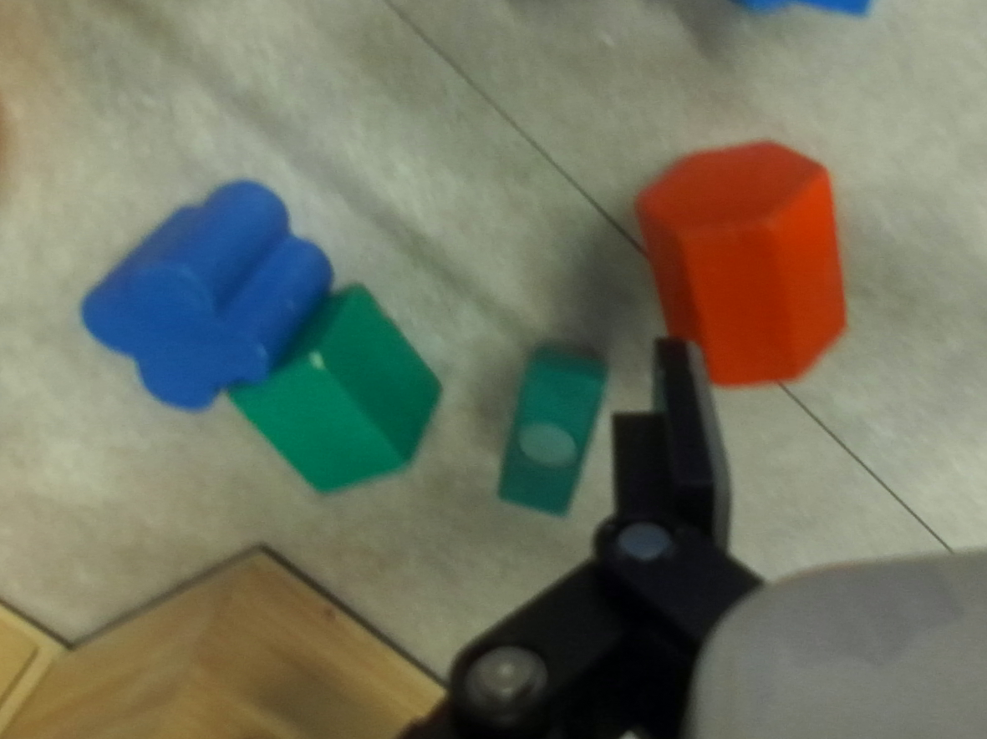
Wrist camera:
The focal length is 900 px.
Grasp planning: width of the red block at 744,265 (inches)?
1.6 in
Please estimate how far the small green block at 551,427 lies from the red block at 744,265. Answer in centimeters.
7.6 cm
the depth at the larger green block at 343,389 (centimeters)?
22.4 cm
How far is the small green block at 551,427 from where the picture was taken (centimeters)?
23.1 cm
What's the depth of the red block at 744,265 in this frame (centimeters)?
18.1 cm
